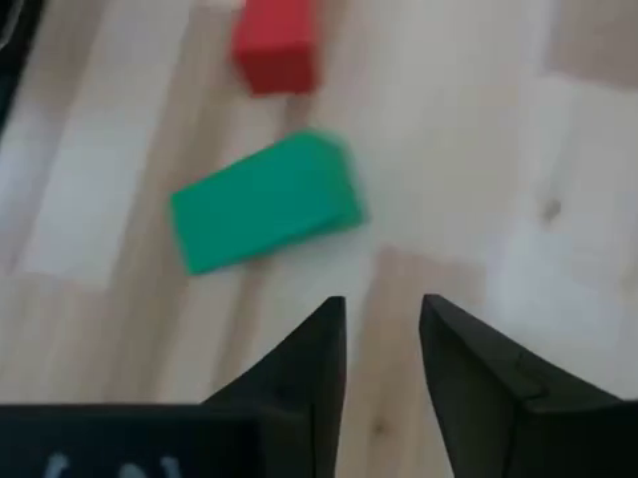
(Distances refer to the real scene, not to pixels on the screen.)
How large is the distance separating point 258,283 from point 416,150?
0.230 ft

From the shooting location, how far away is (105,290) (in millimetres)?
150

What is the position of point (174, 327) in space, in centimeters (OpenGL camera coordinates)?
(-4.8, -2.9, -14.6)

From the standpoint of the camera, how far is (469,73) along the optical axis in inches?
5.84

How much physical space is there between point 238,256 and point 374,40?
0.090 m

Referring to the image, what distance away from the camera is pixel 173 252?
0.489 feet

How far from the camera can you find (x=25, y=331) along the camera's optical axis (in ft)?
0.492

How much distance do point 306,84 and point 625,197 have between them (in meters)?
0.114

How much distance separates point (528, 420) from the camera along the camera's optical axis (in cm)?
5.4

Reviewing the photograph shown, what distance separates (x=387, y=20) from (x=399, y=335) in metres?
0.111

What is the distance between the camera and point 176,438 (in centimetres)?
3.6

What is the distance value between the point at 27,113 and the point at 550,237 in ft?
0.618

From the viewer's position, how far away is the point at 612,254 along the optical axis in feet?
0.450

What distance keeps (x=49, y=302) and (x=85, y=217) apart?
0.102 feet

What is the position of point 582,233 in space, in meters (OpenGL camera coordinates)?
(0.088, 0.002, -0.139)

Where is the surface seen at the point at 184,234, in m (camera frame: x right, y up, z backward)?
(-0.044, 0.002, -0.145)

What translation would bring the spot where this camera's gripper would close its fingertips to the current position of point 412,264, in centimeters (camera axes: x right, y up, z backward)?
(1.5, 1.0, -3.4)

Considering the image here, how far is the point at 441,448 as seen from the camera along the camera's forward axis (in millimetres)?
135

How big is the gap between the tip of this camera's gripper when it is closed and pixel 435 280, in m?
0.040

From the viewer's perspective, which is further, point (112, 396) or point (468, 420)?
point (112, 396)

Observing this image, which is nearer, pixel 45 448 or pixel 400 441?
pixel 45 448

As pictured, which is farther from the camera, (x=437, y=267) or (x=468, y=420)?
(x=437, y=267)

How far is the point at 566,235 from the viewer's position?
0.139 meters

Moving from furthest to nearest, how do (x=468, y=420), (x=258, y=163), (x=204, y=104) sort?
(x=204, y=104), (x=258, y=163), (x=468, y=420)

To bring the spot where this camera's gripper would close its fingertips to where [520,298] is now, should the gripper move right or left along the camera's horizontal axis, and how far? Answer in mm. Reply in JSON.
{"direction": "right", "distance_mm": 50}

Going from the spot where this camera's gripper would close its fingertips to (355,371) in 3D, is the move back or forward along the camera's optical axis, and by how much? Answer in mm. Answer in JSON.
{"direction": "forward", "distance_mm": 31}

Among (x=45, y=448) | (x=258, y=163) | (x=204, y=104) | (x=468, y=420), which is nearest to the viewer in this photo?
(x=45, y=448)
